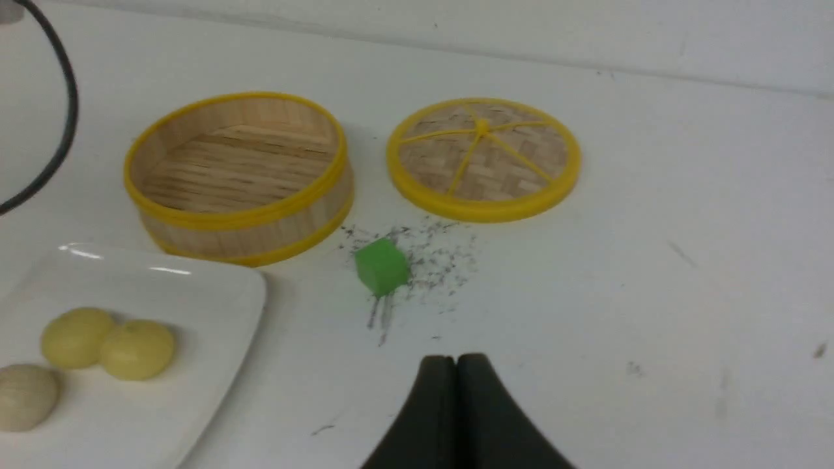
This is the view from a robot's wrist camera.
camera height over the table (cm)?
~41.0 centimetres.
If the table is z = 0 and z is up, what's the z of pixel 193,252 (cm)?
~2.5 centimetres.
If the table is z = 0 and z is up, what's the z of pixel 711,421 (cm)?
~0.0 centimetres.
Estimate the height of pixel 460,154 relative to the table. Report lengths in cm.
~3.0 centimetres.
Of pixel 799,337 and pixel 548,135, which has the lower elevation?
Pixel 799,337.
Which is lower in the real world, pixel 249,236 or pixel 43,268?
Pixel 43,268.
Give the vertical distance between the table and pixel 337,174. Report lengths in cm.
~5.4 centimetres.
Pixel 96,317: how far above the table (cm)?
~4.1 centimetres.
